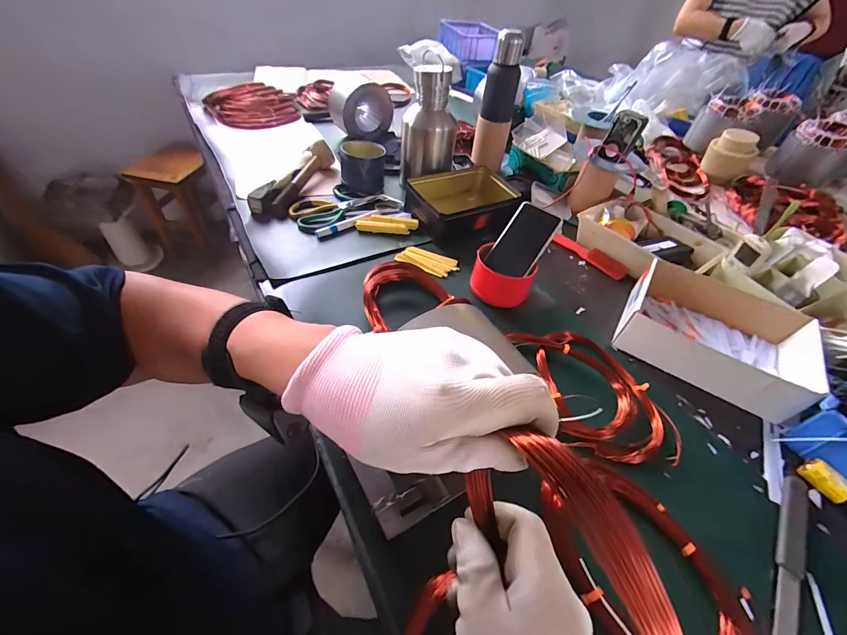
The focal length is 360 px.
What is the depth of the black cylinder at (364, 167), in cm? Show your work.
Edges: (361, 140), (361, 196)
True size parallel to the image plane ≈ 12.6 cm
Size in the image = 196 − 140 = 56 px
Distance from the camera = focal length × true size ÷ size in the image = 360 × 12.6 ÷ 56 = 81.0 cm
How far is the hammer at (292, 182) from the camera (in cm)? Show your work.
Edges: (252, 215), (332, 152)
True size parallel to the image plane ≈ 22.5 cm
Size in the image = √((332 − 252)² + (215 − 152)²) = 102 px
Distance from the camera = focal length × true size ÷ size in the image = 360 × 22.5 ÷ 102 = 79.4 cm
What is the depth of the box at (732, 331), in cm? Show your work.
Edges: (625, 303), (828, 388)
True size parallel to the image plane ≈ 34.3 cm
Size in the image = √((828 − 625)² + (388 − 303)²) = 220 px
Distance from the camera = focal length × true size ÷ size in the image = 360 × 34.3 ÷ 220 = 56.1 cm
